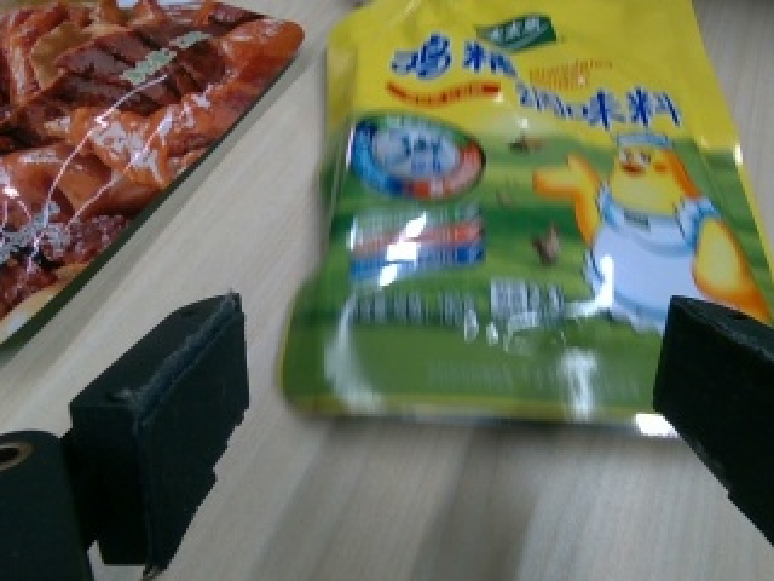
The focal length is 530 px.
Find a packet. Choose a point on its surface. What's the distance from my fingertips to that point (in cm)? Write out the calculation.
Where the fingertips would meet: at (451, 325), depth ≈ 11.4 cm
Packet: at (535, 182), depth ≈ 15.8 cm
Forward = object depth − fingertip depth = 15.8 − 11.4 = 4.4 cm
Right of the fingertips ≈ 2.9 cm
Down from the fingertips ≈ -4.0 cm
Distance = √(forward² + right² + down²) = √(4.4² + 2.9² + (-4.0)²) = 6.6 cm
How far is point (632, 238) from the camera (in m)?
0.153
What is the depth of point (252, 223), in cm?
16.4
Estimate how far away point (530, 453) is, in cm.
13.5
